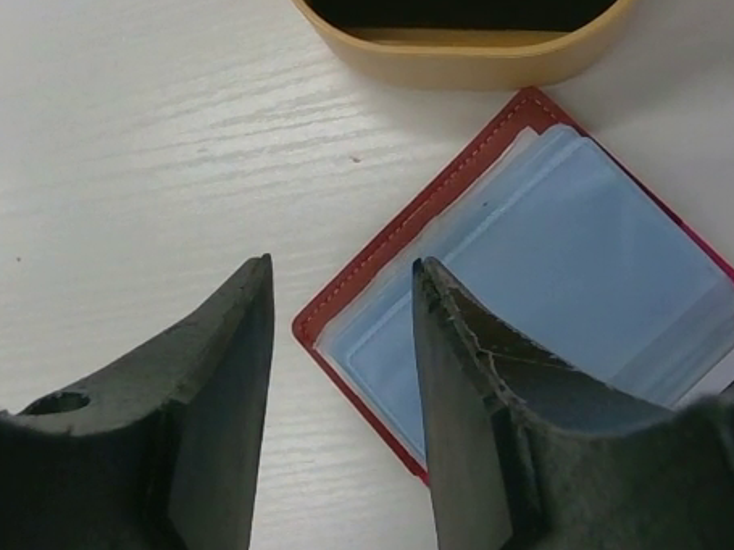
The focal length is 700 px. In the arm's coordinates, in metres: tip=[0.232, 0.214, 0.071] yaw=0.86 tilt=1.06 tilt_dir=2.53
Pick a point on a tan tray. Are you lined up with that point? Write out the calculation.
Tan tray: at (410, 58)
Spot straight below the gripper: (382, 280)
Error right in the image ≈ 0.012 m
Error up in the image ≈ 0.058 m
Image right, in the arm's axes = (cos(yaw), sin(yaw)) = (cos(0.86), sin(0.86)) = (0.652, 0.758)
Image up, in the arm's axes = (-sin(yaw), cos(yaw)) = (-0.758, 0.652)
Move = error right · image right + error up · image up = 0.012 · (0.652, 0.758) + 0.058 · (-0.758, 0.652) = (-0.036, 0.047) m
New position = tip + move = (0.232, 0.214) + (-0.036, 0.047) = (0.196, 0.261) m
Distance to move = √((-0.036)² + 0.047²) = 0.059 m
Lined up (within 0.02 m)? 0.059 ≥ 0.02, so no
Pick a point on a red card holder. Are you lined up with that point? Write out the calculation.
Red card holder: at (534, 115)
Spot straight below the gripper: (382, 280)
Error right in the image ≈ 0.047 m
Error up in the image ≈ 0.048 m
Image right, in the arm's axes = (cos(yaw), sin(yaw)) = (cos(0.86), sin(0.86)) = (0.652, 0.758)
Image up, in the arm's axes = (-sin(yaw), cos(yaw)) = (-0.758, 0.652)
Move = error right · image right + error up · image up = 0.047 · (0.652, 0.758) + 0.048 · (-0.758, 0.652) = (-0.006, 0.067) m
New position = tip + move = (0.232, 0.214) + (-0.006, 0.067) = (0.226, 0.281) m
Distance to move = √((-0.006)² + 0.067²) = 0.067 m
Lined up (within 0.02 m)? 0.067 ≥ 0.02, so no
